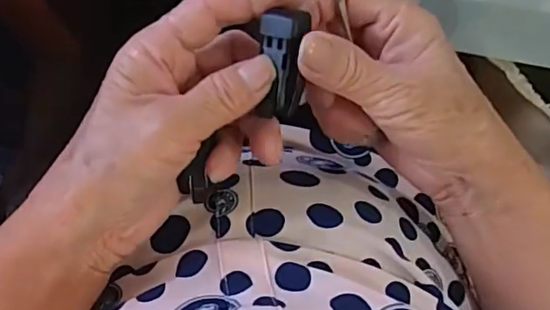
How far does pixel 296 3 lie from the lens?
247 millimetres

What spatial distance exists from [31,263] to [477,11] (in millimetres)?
282

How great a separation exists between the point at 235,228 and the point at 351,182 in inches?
3.18

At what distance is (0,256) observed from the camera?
0.22m

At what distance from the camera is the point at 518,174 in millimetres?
266

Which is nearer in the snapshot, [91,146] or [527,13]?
[91,146]

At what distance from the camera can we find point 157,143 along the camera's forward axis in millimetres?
217

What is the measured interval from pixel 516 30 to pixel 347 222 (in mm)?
166

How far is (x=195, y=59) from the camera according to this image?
256 millimetres

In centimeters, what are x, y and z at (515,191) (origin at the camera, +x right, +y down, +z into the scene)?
(11.4, 1.7, 26.6)

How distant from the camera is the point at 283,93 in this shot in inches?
9.71

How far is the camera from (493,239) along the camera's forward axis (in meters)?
0.28

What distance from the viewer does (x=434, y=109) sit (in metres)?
0.25

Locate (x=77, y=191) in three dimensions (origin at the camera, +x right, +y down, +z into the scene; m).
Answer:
(-0.081, 0.015, 0.216)

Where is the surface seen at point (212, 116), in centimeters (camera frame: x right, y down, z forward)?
(-2.7, -1.6, 23.1)

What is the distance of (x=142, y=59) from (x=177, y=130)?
3.8 centimetres

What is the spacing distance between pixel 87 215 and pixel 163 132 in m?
0.05

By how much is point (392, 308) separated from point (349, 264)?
1.32 inches

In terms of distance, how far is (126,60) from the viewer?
0.758ft
